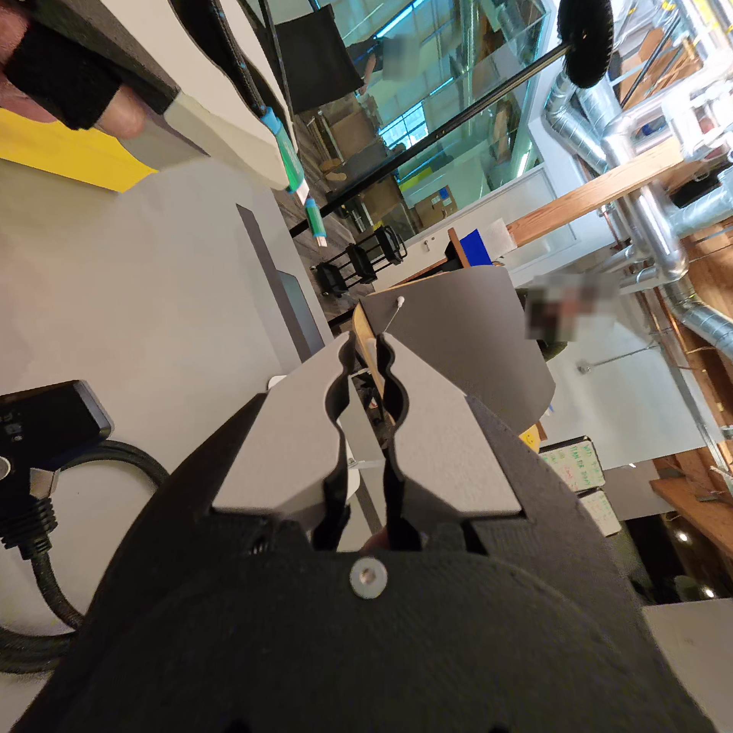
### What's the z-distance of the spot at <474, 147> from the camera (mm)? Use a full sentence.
From where the picture was taken, the spot at <474, 147> is about 4055 mm away.

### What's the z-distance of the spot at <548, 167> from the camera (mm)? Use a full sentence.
From where the picture was taken, the spot at <548, 167> is about 3482 mm away.

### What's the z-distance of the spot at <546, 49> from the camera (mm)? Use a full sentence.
From where the picture was taken, the spot at <546, 49> is about 2589 mm away.

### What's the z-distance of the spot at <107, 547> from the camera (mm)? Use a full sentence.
From where the picture was taken, the spot at <107, 547> is about 226 mm away.

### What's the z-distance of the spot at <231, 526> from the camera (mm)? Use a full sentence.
From where the picture was taken, the spot at <231, 526> is about 60 mm away.

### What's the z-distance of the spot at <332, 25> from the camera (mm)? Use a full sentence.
From where the picture was taken, the spot at <332, 25> is about 1032 mm away.

